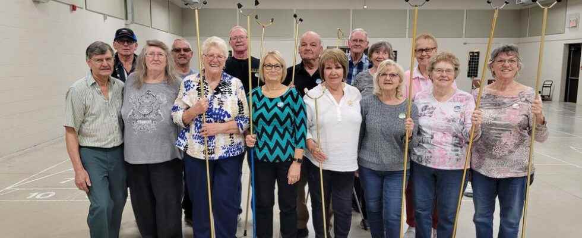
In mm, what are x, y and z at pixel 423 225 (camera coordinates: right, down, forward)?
(880, 710, 2520)

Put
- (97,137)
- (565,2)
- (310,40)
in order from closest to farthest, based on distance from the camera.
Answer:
(97,137), (310,40), (565,2)

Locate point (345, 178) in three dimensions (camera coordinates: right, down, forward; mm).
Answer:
(361, 388, 2486)

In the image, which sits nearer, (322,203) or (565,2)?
(322,203)

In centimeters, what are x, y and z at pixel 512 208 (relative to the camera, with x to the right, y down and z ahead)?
(137, 55, 233)

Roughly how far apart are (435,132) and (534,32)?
15.6 m

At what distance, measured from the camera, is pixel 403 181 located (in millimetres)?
2369

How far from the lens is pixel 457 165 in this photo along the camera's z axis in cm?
236

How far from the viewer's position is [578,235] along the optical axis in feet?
10.5

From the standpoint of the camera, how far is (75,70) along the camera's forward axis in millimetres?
7594

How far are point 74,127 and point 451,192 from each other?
7.74ft

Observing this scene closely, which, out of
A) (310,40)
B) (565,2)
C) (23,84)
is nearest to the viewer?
(310,40)

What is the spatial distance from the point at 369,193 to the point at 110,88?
1.81m

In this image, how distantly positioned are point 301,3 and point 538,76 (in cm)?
1369

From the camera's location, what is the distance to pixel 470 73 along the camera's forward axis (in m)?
15.5

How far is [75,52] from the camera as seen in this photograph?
24.6 ft

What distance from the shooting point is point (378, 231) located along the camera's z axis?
2531 millimetres

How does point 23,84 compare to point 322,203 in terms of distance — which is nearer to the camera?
point 322,203

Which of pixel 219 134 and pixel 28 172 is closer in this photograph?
pixel 219 134

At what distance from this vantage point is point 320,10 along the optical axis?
15062mm

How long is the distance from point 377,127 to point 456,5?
14.8m

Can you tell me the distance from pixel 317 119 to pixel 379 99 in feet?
1.40

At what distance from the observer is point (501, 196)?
2391 mm
